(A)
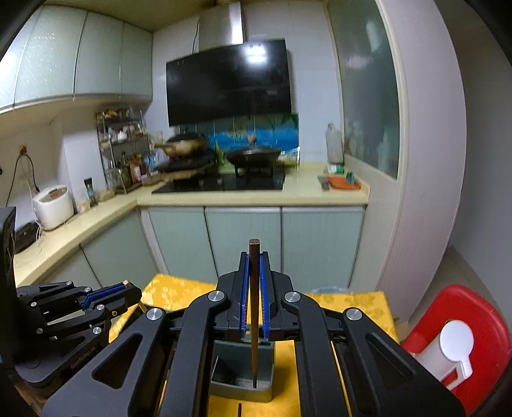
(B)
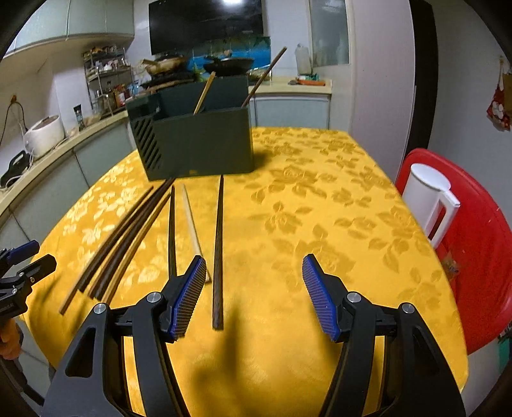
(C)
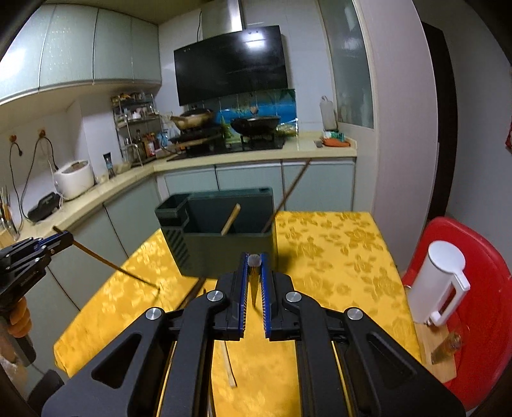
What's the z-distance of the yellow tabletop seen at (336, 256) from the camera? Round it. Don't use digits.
Thirty-nine centimetres
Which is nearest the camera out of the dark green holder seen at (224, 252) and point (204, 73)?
The dark green holder seen at (224, 252)
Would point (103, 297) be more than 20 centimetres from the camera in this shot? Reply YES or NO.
YES
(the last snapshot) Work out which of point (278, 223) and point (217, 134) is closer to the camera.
Point (278, 223)
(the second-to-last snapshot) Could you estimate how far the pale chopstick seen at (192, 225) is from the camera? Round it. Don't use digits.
Twenty-four centimetres
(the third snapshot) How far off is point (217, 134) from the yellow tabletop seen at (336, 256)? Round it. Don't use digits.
One hundred twenty-three centimetres
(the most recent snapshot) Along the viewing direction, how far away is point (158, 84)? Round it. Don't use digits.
One hundred thirty-three centimetres
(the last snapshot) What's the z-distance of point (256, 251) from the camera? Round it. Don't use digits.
Thirty-two centimetres
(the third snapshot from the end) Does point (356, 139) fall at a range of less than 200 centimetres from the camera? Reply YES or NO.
YES
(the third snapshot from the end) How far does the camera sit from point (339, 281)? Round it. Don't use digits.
Ninety-six centimetres
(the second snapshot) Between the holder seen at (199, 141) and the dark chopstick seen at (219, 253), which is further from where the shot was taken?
The holder
